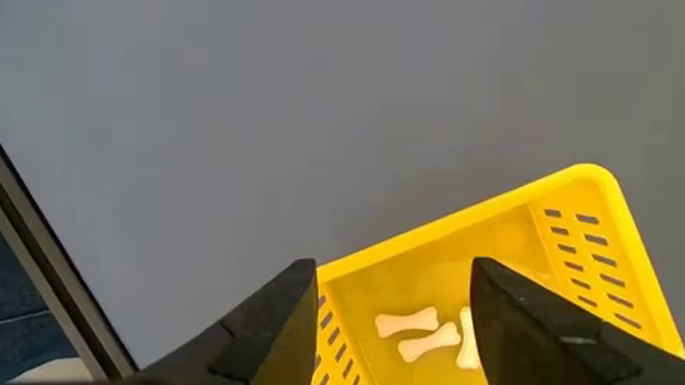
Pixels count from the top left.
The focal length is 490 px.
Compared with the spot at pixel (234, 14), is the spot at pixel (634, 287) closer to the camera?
yes
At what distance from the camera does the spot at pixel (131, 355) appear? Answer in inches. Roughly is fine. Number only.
9
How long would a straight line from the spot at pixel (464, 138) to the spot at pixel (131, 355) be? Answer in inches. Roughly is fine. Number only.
7
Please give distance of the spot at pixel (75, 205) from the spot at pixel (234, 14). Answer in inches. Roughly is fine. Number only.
4
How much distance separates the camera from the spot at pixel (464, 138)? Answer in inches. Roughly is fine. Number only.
8
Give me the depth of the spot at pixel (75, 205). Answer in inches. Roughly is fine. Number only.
9
